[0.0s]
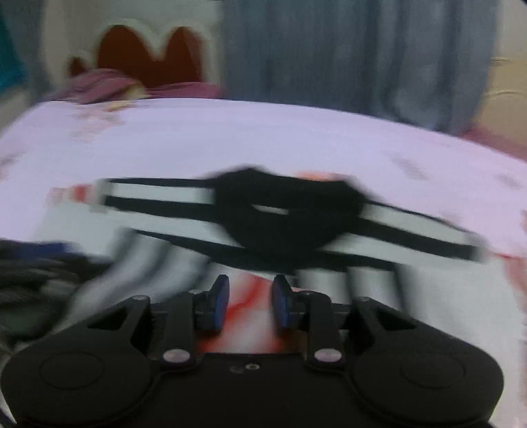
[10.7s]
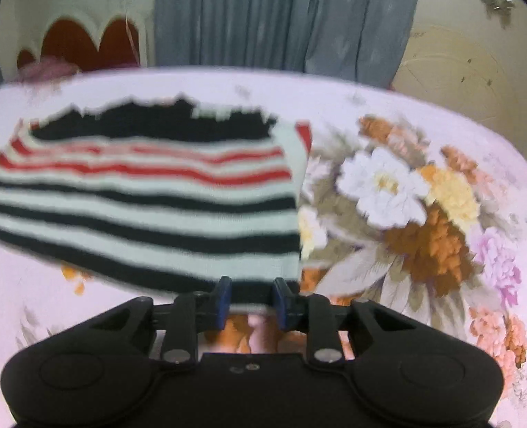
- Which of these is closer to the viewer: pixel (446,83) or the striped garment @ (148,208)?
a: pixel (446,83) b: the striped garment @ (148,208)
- b: the striped garment @ (148,208)
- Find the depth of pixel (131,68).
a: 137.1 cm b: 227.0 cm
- a: 137.1 cm
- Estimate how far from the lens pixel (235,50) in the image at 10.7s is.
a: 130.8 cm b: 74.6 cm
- a: 130.8 cm
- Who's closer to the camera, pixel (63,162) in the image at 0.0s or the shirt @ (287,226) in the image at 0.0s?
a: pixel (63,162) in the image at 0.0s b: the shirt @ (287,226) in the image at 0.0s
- b: the shirt @ (287,226) in the image at 0.0s
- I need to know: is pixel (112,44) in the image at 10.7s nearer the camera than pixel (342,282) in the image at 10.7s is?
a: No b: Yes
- a: No
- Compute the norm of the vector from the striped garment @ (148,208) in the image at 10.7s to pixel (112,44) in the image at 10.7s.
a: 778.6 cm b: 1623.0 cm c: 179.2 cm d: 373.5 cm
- c: 179.2 cm
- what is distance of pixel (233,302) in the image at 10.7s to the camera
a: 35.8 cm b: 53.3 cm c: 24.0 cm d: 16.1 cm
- d: 16.1 cm
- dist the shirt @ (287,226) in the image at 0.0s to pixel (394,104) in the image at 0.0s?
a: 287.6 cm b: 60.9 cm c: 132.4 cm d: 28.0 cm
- c: 132.4 cm
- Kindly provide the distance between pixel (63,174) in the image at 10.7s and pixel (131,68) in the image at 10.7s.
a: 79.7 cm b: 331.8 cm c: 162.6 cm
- c: 162.6 cm
